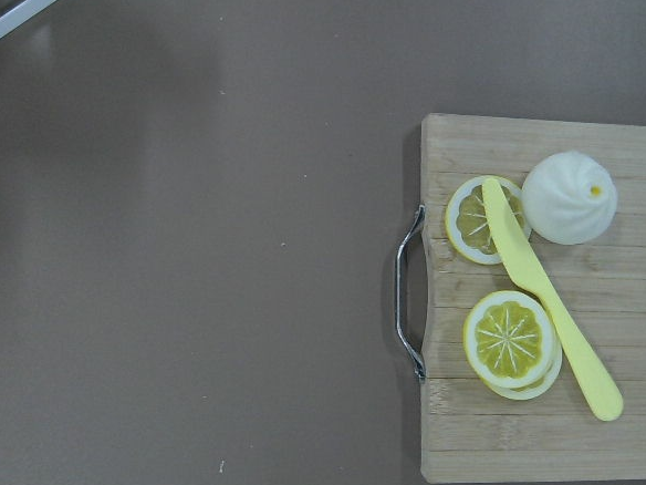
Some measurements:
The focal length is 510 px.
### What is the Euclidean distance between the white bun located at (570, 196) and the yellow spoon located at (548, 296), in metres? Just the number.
0.065

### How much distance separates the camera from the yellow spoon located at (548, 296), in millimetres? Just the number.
327

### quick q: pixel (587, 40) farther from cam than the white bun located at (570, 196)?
yes

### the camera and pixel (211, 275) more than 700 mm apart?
no

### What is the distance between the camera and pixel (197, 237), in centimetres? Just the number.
33.8

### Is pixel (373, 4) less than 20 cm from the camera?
no

